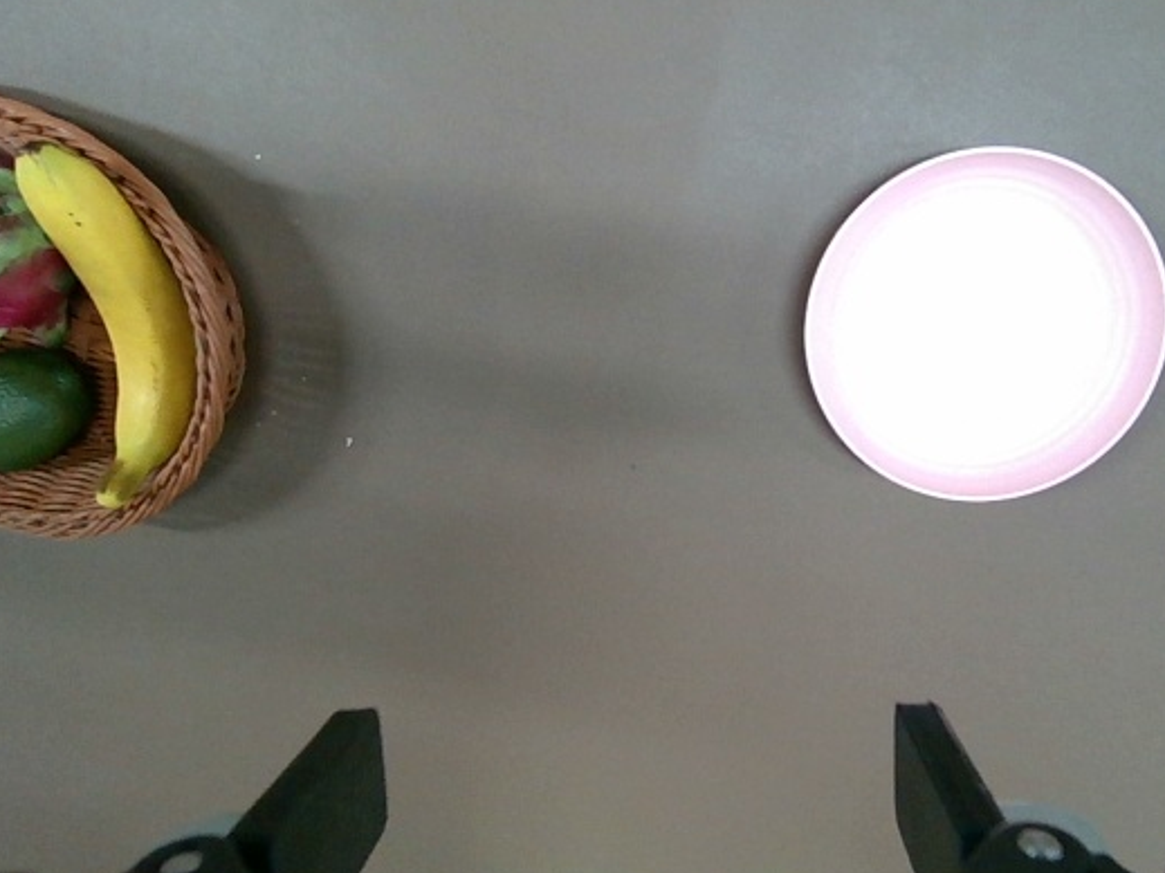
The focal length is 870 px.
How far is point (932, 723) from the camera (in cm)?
13.6
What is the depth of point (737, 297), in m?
0.508
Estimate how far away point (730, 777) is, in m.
0.586
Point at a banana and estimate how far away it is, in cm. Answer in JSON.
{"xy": [79, 209], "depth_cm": 42.6}
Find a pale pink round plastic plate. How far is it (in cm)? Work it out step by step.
Pixel: (988, 310)
Edge pixels: (988, 149), (988, 499)
Size in pixels = 499 - 149 = 350 px
True size ≈ 19.6 cm
Depth = focal length · true size / size in pixels = 870 · 19.6 / 350 = 48.7 cm
